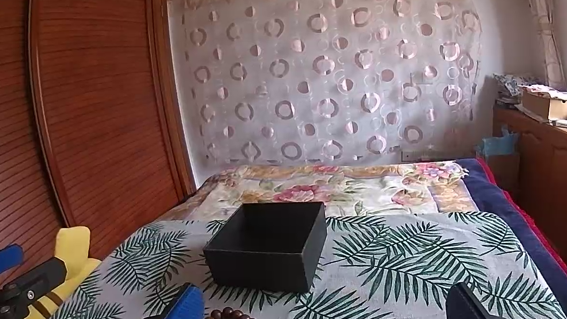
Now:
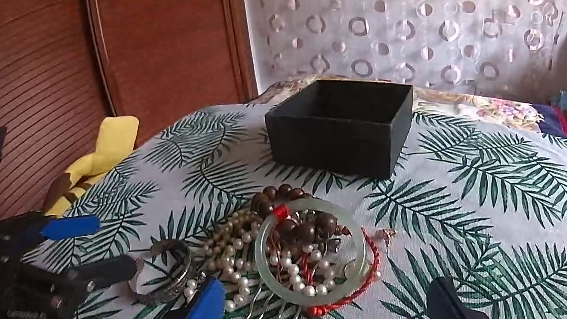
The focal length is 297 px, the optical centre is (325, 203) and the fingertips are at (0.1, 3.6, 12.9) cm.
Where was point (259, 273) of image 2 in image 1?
out of view
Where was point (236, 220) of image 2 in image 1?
out of view
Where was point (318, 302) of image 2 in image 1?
out of view
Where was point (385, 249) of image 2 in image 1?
out of view
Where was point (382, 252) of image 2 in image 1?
out of view
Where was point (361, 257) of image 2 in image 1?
out of view
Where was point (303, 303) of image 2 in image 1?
out of view
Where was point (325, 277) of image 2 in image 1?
out of view
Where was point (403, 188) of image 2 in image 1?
[320, 298]
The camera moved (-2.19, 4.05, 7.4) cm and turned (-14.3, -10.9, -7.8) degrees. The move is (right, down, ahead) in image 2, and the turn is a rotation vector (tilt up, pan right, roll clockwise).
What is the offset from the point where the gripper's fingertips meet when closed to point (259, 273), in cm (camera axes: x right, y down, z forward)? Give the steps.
Match in image 1: out of view, so can't triangulate
Depth ≈ 17.6 cm
Right of the camera ≈ -4.1 cm
Down from the camera ≈ 4.3 cm
From the fingertips = (right, down, depth) − fingertips = (-4.1, 4.3, 17.6) − (0.1, 3.6, 12.9) = (-4.2, 0.7, 4.7) cm
Between the fingers? no
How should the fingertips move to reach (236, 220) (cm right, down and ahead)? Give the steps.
Match in image 1: out of view, so can't triangulate
Depth ≈ 22.2 cm
Right of the camera ≈ -6.9 cm
Down from the camera ≈ 1.3 cm
From the fingertips = (right, down, depth) − fingertips = (-6.9, 1.3, 22.2) − (0.1, 3.6, 12.9) = (-7.0, -2.3, 9.3) cm
Between the fingers? no
